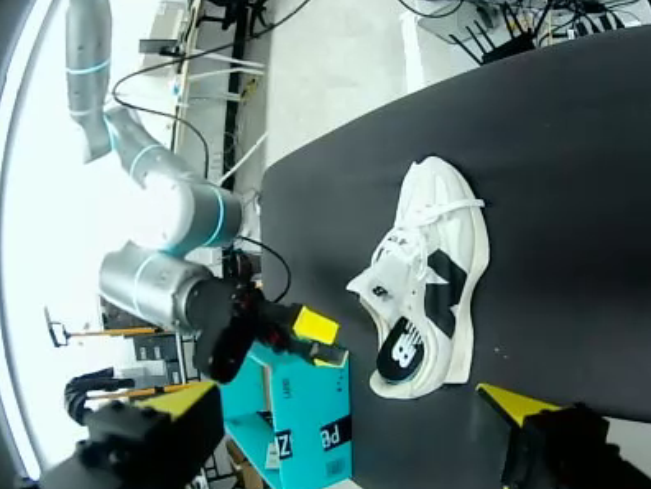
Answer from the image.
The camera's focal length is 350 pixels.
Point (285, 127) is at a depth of 253.4 centimeters.
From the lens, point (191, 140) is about 329.6 centimeters away.
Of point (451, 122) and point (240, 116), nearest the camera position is point (451, 122).
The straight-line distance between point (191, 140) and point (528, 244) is 354.4 centimeters.
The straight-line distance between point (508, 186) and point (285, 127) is 239.3 centimeters.
